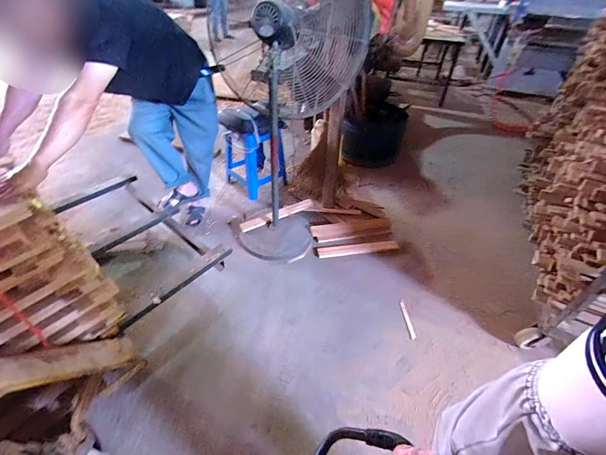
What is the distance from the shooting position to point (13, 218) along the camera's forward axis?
730 mm

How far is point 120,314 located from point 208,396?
0.47m

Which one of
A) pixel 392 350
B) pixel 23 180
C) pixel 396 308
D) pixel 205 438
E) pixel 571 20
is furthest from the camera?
pixel 571 20

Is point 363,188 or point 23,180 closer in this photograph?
point 23,180

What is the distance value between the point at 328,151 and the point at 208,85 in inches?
38.74

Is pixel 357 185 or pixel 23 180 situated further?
pixel 357 185

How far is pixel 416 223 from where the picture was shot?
83.65 inches

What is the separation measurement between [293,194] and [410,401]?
1494 mm

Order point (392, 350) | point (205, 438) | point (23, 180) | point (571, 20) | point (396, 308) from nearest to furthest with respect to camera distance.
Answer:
1. point (23, 180)
2. point (205, 438)
3. point (392, 350)
4. point (396, 308)
5. point (571, 20)

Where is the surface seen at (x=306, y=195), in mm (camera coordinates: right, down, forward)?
(30, -241, 2228)

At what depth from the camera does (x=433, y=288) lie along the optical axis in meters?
1.65

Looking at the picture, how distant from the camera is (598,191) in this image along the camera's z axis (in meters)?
1.14

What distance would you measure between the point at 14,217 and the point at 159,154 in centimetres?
87.3

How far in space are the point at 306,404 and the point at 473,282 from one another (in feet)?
3.65

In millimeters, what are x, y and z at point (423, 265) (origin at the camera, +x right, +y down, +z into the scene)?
(730, 227, 1756)

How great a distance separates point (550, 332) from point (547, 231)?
0.52m

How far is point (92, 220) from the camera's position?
1.80m

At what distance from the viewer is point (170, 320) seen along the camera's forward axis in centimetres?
132.5

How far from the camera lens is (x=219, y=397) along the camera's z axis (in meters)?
1.17

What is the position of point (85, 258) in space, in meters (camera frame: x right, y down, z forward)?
(-0.729, 0.104, 0.972)

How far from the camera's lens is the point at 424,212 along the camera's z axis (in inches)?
89.63

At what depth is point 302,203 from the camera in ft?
6.67

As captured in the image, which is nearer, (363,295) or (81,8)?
(81,8)
